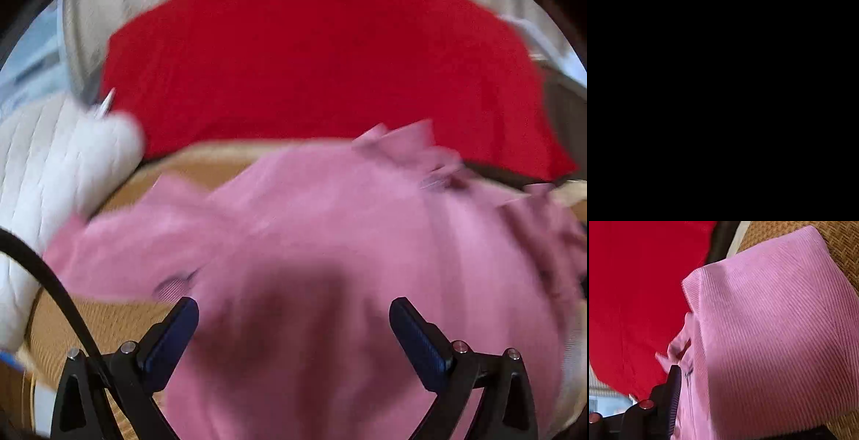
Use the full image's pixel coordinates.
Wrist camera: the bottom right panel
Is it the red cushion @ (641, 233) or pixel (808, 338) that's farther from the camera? I think the red cushion @ (641, 233).
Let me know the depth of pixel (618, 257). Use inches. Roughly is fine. The depth is 14 in.
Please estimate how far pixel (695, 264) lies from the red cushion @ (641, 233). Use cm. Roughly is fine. 14 cm or so.
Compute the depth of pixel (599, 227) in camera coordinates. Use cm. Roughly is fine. Looks like 31 cm.
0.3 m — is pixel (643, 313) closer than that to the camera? No.
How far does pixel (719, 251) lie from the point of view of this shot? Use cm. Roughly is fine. Close to 29 cm.
